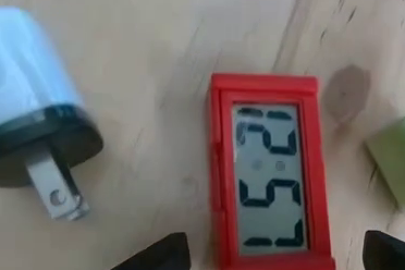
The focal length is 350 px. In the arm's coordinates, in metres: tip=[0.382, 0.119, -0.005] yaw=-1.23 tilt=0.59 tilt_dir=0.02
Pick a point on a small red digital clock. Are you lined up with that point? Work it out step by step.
Small red digital clock: at (269, 177)
Where the gripper would land: (283, 243)
Error right in the image ≈ -0.006 m
Error up in the image ≈ 0.019 m
Image right, in the arm's axes = (cos(yaw), sin(yaw)) = (cos(-1.23), sin(-1.23)) = (0.334, -0.942)
Image up, in the arm's axes = (-sin(yaw), cos(yaw)) = (0.942, 0.334)
Move = error right × image right + error up × image up = -0.006 × (0.334, -0.942) + 0.019 × (0.942, 0.334) = (0.016, 0.012) m
New position = tip + move = (0.382, 0.119) + (0.016, 0.012) = (0.398, 0.131) m
Length of the move = √(0.016² + 0.012²) = 0.02000 m
Lined up (within 0.02 m)? 0.02000 ≥ 0.02, so no
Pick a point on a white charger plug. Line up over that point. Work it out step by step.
White charger plug: at (3, 97)
Where the gripper would land: (283, 243)
Error right in the image ≈ -0.069 m
Error up in the image ≈ 0.030 m
Image right, in the arm's axes = (cos(yaw), sin(yaw)) = (cos(-1.23), sin(-1.23)) = (0.334, -0.942)
Image up, in the arm's axes = (-sin(yaw), cos(yaw)) = (0.942, 0.334)
Move = error right × image right + error up × image up = -0.069 × (0.334, -0.942) + 0.030 × (0.942, 0.334) = (0.005, 0.075) m
New position = tip + move = (0.382, 0.119) + (0.005, 0.075) = (0.387, 0.194) m
Length of the move = √(0.005² + 0.075²) = 0.075 m
Lined up before the move (within 0.02 m)? 0.075 ≥ 0.02, so no
